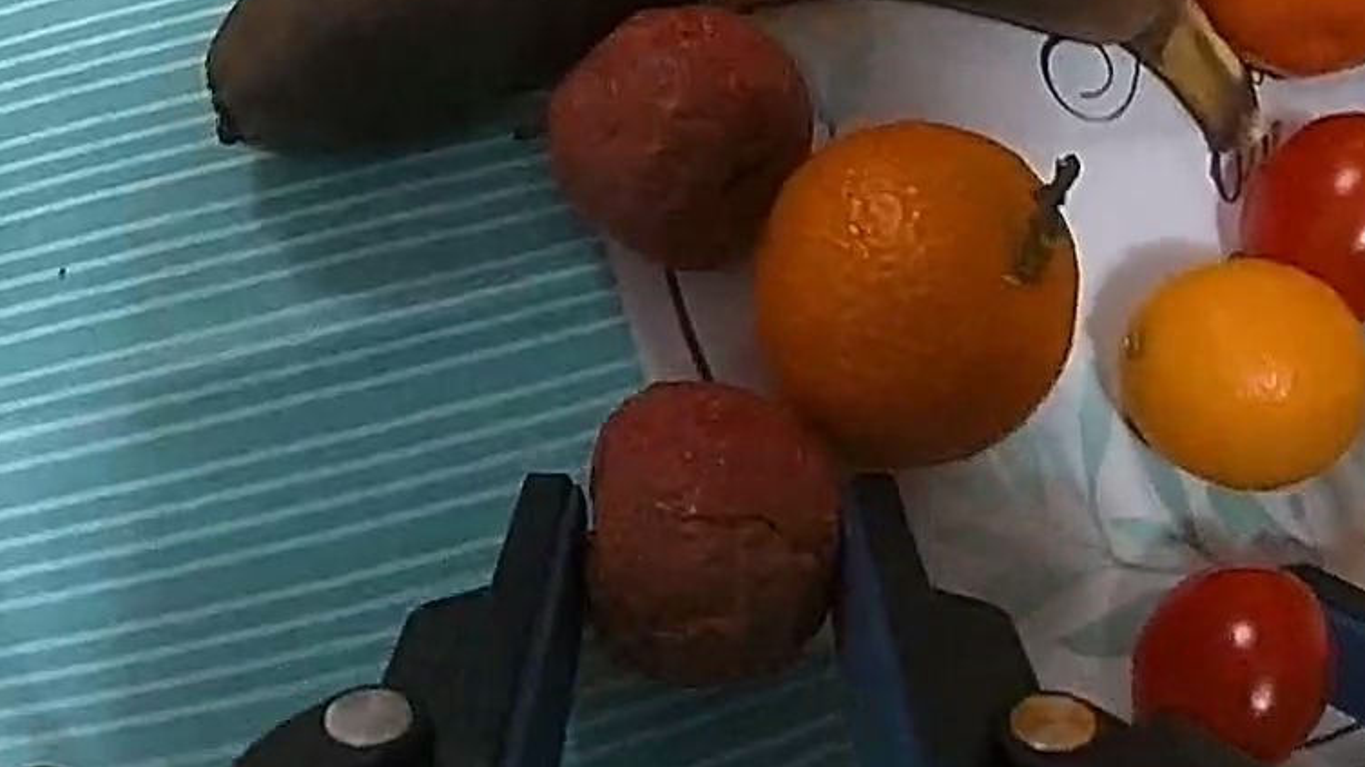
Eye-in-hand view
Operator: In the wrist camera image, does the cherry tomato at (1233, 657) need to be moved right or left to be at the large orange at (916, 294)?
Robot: Left
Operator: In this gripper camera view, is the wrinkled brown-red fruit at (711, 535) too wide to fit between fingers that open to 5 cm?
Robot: No
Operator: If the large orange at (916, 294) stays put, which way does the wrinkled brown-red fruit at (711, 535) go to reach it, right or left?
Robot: Right
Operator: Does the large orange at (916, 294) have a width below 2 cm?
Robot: No
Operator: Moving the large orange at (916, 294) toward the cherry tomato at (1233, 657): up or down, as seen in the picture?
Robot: Down
